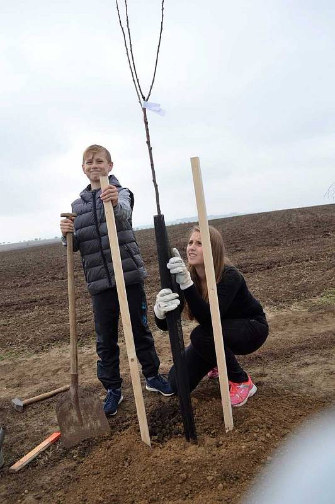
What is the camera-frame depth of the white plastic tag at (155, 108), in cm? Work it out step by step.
Edge pixels: (142, 103), (165, 112)
Actual size parallel to the image plane ≈ 15.3 cm
Size in pixels = sqrt((165 - 142)^2 + (112 - 103)^2) = 25 px
Focal length ≈ 380 px
Distance = focal length * actual size / size in pixels = 380 * 15.3 / 25 = 232.6 cm
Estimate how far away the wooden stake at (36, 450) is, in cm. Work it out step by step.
Edge pixels: (11, 471), (60, 433)
Actual size parallel to the image plane ≈ 45.9 cm
Size in pixels = sqrt((60 - 11)^2 + (471 - 433)^2) = 62 px
Distance = focal length * actual size / size in pixels = 380 * 45.9 / 62 = 281.3 cm
